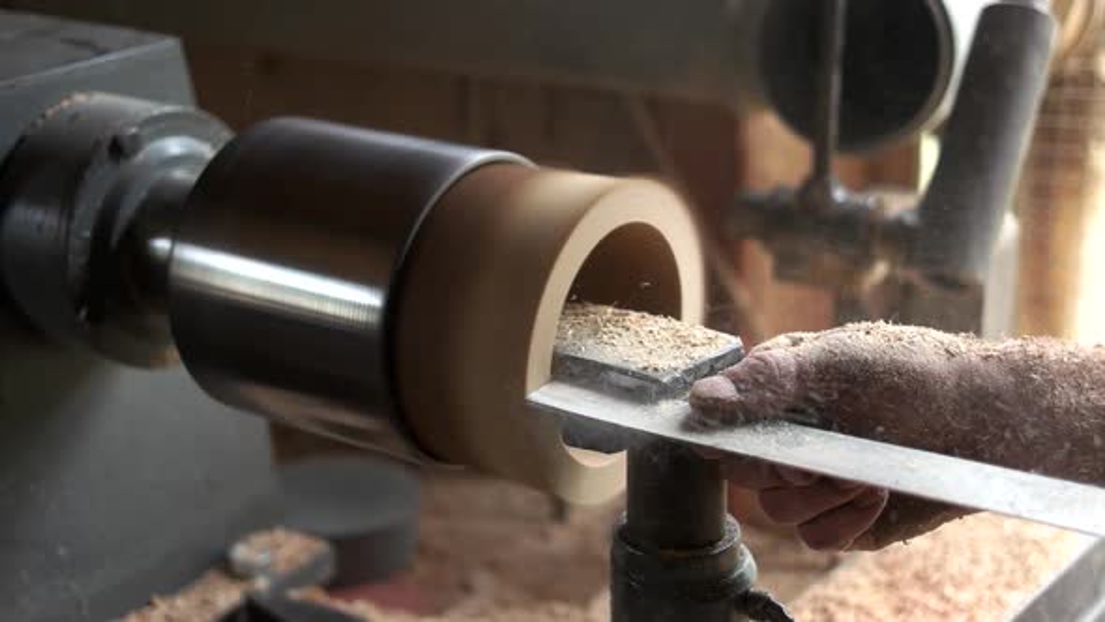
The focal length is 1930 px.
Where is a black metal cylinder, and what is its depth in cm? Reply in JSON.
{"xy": [304, 268], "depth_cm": 102.5}
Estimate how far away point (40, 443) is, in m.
1.228
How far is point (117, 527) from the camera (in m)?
1.275
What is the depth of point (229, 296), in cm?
105.4
